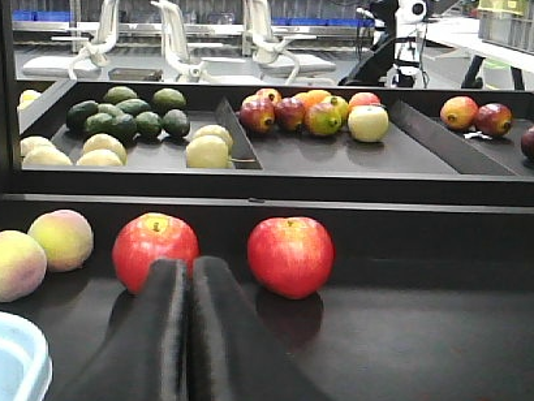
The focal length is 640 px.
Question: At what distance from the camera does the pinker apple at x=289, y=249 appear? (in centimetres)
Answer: Around 70.2 cm.

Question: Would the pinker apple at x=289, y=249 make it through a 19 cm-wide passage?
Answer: Yes

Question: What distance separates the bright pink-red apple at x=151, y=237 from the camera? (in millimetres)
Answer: Somewhere near 699 mm.

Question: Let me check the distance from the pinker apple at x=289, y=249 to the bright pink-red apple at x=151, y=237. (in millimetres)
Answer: roughly 151 mm

